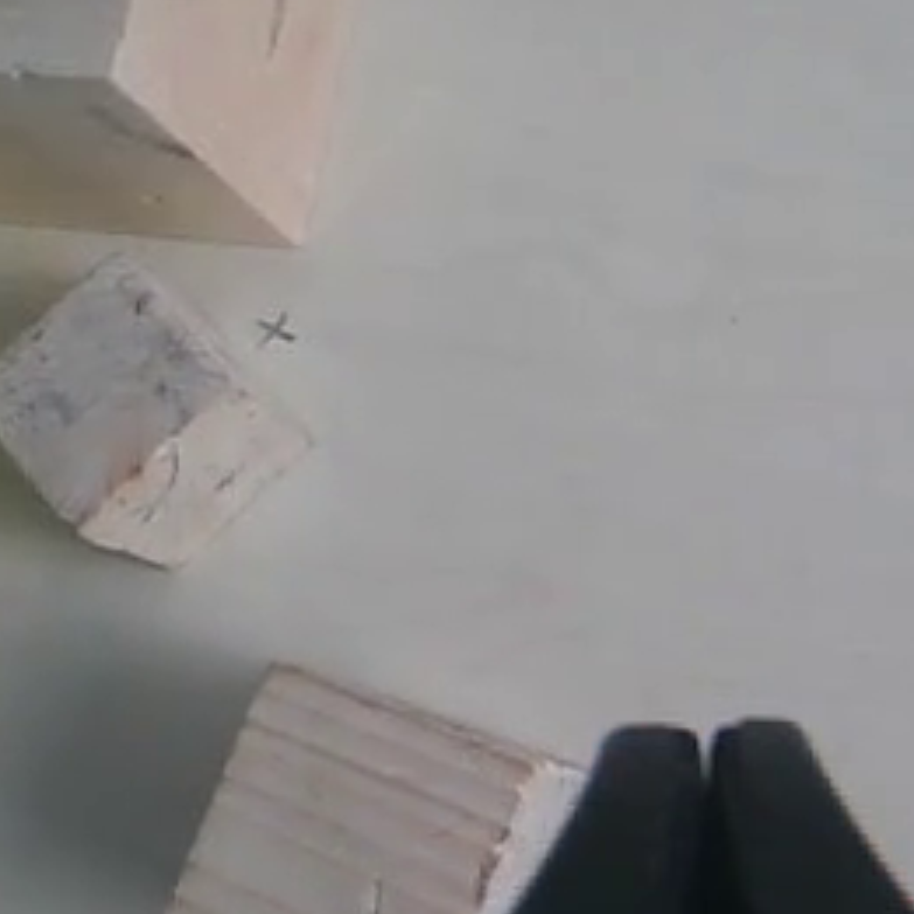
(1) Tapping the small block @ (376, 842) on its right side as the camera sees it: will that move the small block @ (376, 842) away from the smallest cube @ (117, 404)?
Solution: no
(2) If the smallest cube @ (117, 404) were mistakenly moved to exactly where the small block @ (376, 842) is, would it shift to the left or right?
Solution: right
